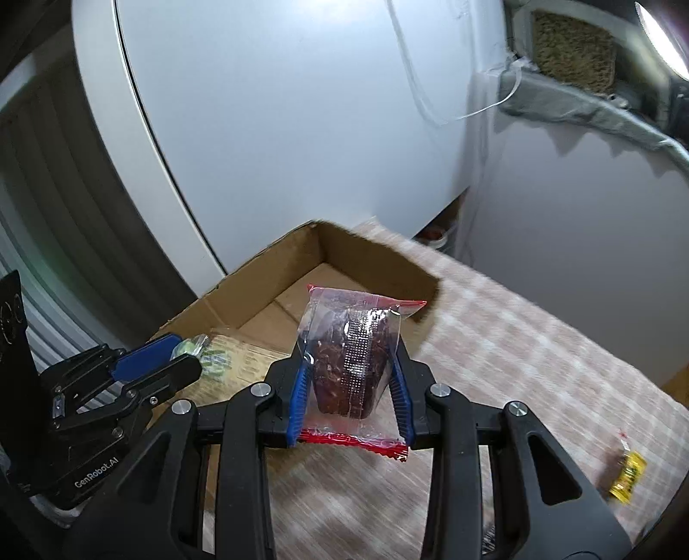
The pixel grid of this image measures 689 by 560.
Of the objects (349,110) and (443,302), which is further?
(349,110)

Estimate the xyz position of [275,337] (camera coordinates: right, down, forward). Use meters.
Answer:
(-0.070, 0.065, 0.252)

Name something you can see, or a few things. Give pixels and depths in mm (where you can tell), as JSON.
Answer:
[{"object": "dark brown cake", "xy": [345, 366], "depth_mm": 97}, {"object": "checked cloth", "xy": [517, 345], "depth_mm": 204}, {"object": "box", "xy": [366, 254], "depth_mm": 255}, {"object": "yellow wrapper", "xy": [627, 474]}]

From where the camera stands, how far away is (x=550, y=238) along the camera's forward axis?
51.8cm

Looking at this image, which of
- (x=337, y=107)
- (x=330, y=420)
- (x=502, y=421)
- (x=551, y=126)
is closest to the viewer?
(x=502, y=421)

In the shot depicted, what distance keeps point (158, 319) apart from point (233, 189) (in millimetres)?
267

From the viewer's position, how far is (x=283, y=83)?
0.207 m

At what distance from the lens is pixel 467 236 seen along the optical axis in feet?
2.445

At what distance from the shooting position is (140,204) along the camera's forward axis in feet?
0.528

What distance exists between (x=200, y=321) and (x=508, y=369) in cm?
29.2

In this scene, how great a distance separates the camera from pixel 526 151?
1.488 feet

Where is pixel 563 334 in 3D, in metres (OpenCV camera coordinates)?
(0.219, 0.063, 0.197)

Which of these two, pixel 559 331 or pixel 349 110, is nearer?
pixel 559 331

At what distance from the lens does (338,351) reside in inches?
3.87

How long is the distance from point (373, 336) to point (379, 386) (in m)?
0.021

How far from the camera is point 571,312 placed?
0.550 m

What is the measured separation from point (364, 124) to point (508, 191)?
1.500ft

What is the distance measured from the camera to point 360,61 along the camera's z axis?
0.247 m
